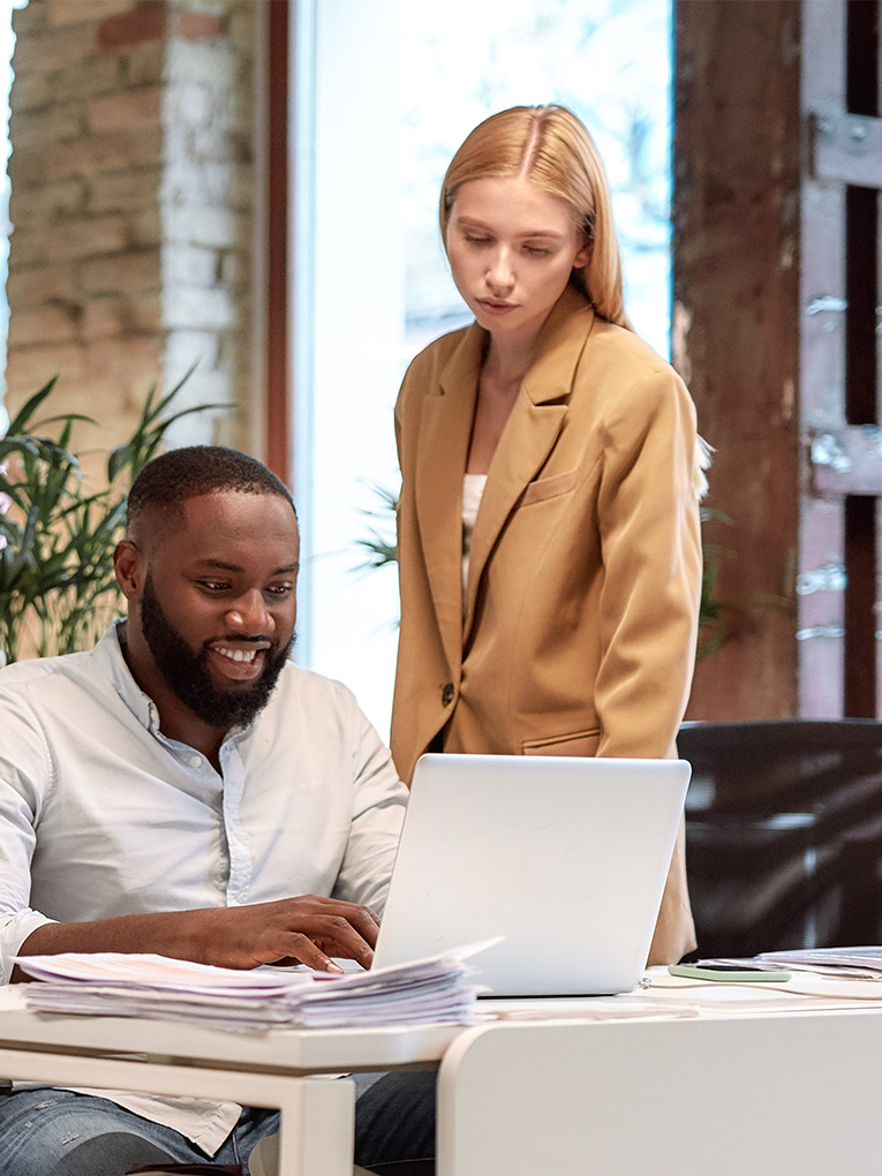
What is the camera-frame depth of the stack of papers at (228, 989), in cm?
283.2
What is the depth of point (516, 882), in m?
2.992
